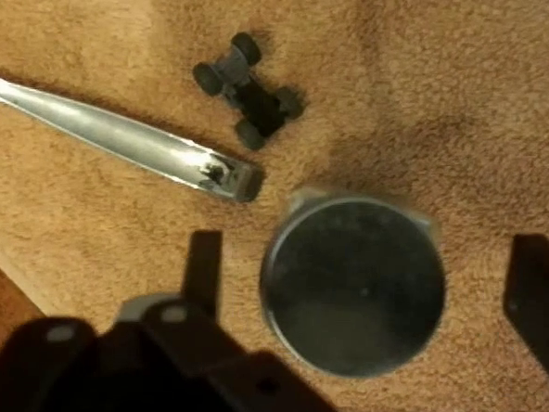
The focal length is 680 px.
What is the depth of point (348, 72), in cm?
26.2
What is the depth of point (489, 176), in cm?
25.6
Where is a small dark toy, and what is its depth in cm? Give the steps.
Position in the image: (225, 78)
Opposite edges: (222, 57), (278, 129)
Size in the image = sqrt((278 - 222)^2 + (129 - 57)^2) = 91 px
True size: about 3.5 cm
Depth = focal length * true size / size in the image = 680 * 3.5 / 91 = 26.2 cm
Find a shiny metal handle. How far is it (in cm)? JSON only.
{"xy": [151, 148], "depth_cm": 26.8}
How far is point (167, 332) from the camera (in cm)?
11.5
